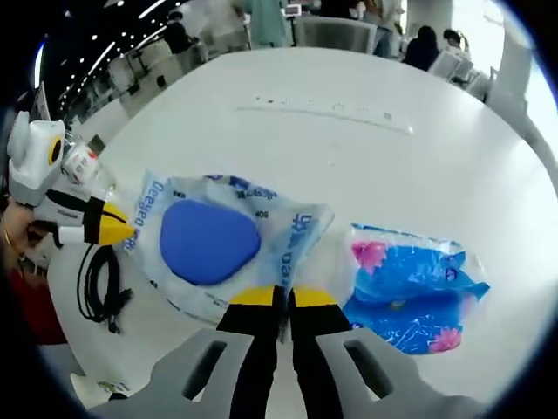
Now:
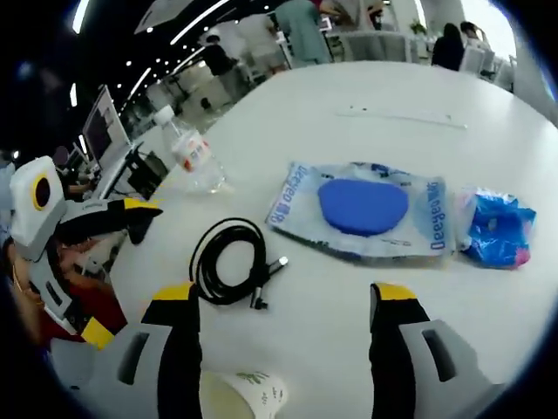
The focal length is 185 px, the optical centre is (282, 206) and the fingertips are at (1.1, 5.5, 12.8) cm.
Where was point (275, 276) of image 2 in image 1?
[127, 305]
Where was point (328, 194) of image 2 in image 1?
[169, 221]
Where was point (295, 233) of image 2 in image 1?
[138, 265]
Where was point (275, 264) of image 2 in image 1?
[123, 294]
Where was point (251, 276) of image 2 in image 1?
[106, 302]
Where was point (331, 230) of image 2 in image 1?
[165, 268]
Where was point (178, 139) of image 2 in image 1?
[68, 152]
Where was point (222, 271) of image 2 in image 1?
[99, 288]
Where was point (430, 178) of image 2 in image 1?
[302, 207]
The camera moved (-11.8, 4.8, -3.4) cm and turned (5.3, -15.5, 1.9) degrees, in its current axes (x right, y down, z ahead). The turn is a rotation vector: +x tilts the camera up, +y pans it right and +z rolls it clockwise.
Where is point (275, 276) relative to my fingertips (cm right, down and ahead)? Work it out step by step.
Match in image 1: (127, 305)
Lens distortion: too large to triangulate
Depth ~ 18.8 cm
Right of the camera ~ -0.8 cm
Down from the camera ~ 7.5 cm
From the fingertips = (right, down, depth) - fingertips = (-0.8, 7.5, 18.8) - (1.1, 5.5, 12.8) = (-1.9, 2.0, 6.0) cm
Would the fingertips close on that exact spot? no
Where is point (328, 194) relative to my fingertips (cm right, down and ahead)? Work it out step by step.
Match in image 1: (169, 221)
Lens distortion: too large to triangulate
Depth ~ 21.4 cm
Right of the camera = (x - centre x) * depth / focal length = (328 - 282) * 21.4 / 185 = 5.3 cm
Down from the camera = (y - centre y) * depth / focal length = (194 - 206) * 21.4 / 185 = -1.4 cm
From the fingertips = (right, down, depth) - fingertips = (5.3, -1.4, 21.4) - (1.1, 5.5, 12.8) = (4.2, -6.9, 8.6) cm
Would the fingertips close on that exact spot? no
